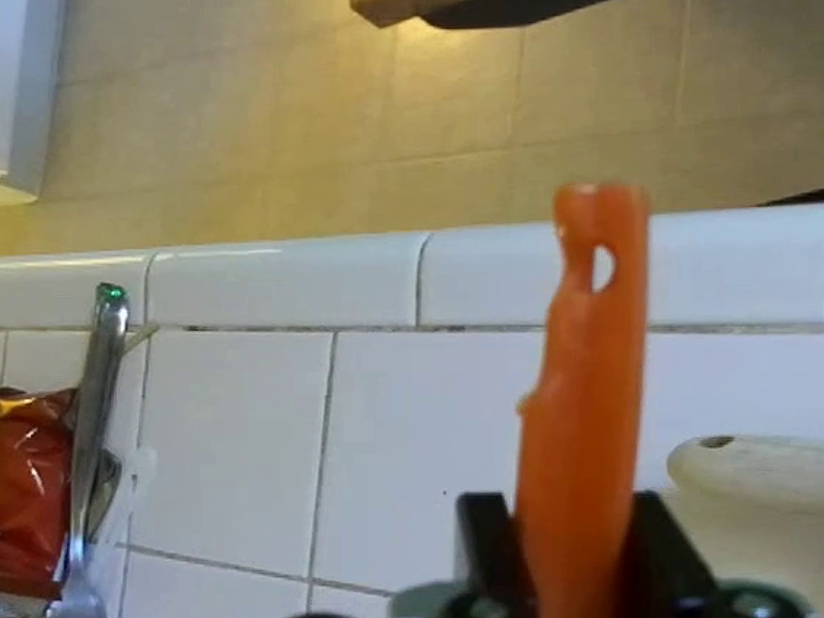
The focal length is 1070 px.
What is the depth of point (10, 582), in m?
0.48
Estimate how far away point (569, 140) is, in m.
1.57
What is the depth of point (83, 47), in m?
2.32
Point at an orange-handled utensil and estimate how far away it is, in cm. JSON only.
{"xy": [581, 410], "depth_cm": 15.5}
